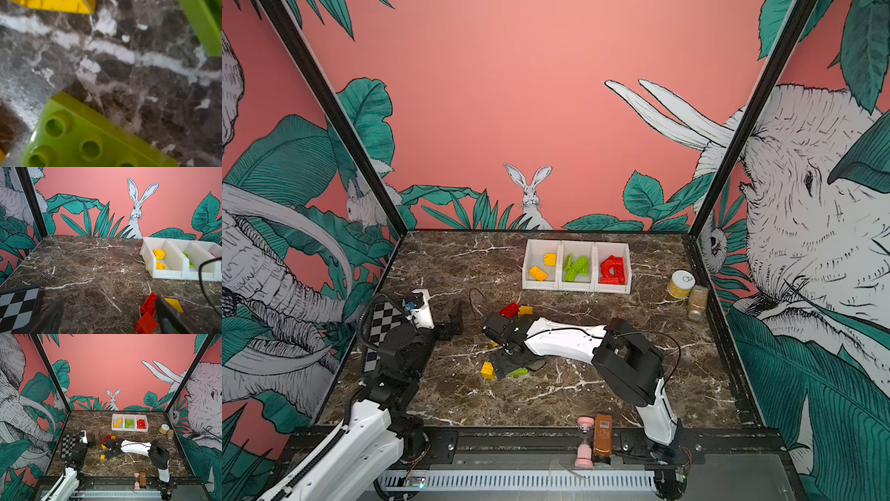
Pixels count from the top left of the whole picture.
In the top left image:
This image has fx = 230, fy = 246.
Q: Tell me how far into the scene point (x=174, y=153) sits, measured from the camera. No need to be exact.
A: About 11 cm from the camera.
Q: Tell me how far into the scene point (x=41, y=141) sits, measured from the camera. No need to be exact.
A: About 9 cm from the camera.
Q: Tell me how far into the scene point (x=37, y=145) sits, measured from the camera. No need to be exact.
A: About 9 cm from the camera.
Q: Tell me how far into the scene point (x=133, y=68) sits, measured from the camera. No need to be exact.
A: About 10 cm from the camera.
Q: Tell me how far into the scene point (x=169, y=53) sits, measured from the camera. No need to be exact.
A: About 10 cm from the camera.
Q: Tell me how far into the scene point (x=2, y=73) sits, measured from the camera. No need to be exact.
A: About 11 cm from the camera.
